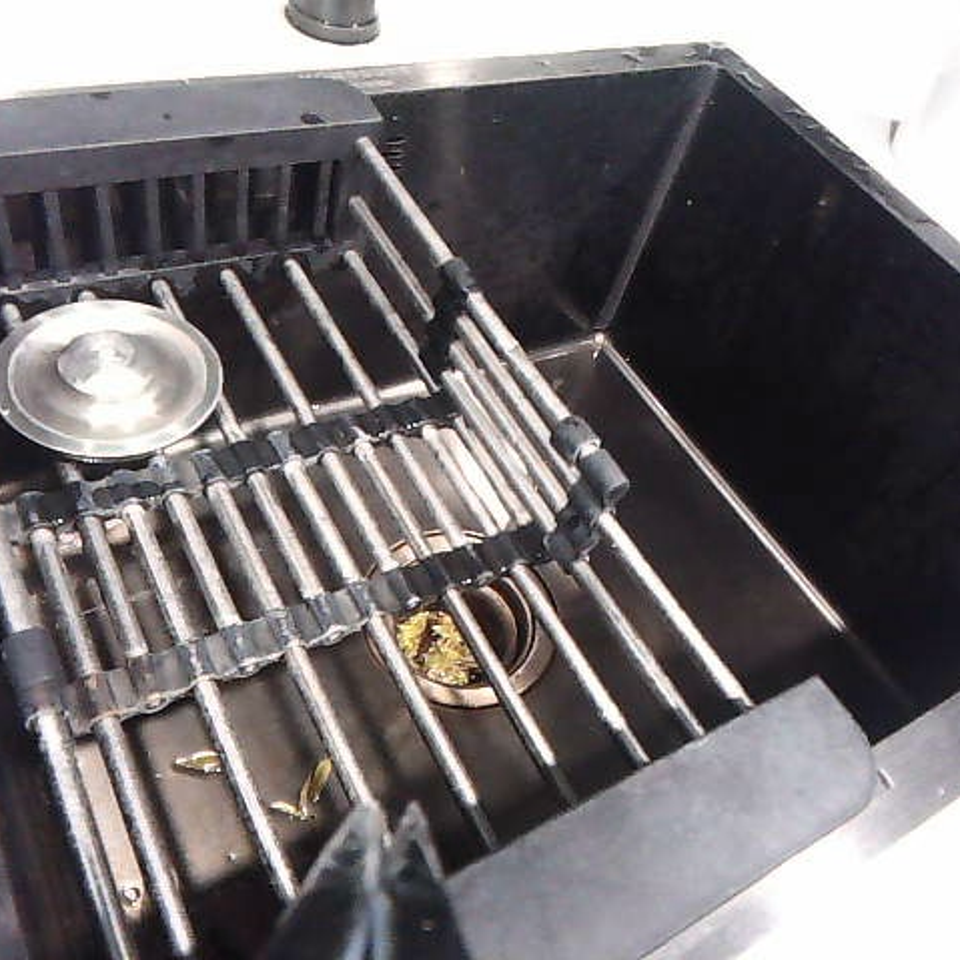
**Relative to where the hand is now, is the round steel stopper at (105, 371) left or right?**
left

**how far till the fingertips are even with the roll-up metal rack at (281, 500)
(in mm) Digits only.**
254

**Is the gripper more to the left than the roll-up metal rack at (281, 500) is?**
no

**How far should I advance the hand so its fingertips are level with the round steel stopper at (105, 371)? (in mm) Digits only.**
268

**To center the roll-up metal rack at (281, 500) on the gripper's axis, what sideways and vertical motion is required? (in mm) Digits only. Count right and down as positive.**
-73, 107

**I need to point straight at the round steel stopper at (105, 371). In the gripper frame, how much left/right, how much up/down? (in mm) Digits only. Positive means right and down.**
-140, 56

